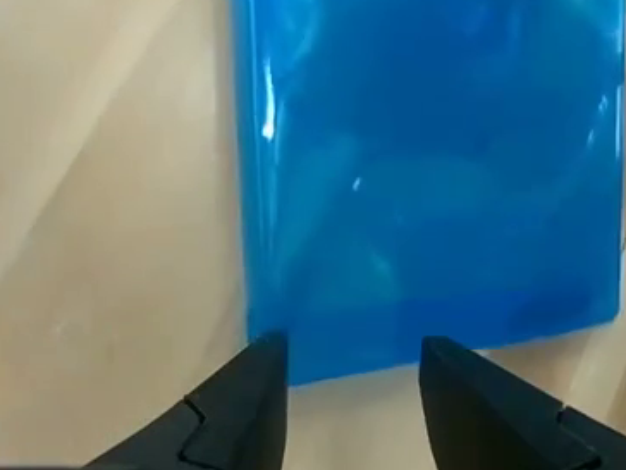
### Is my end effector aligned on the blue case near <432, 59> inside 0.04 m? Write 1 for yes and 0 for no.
0

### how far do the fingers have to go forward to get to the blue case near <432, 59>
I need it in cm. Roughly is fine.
Something like 7 cm.

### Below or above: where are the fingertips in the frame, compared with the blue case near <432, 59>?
The fingertips appear below the blue case near <432, 59> in the frame.

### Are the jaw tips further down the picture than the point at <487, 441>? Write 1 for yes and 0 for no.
0.

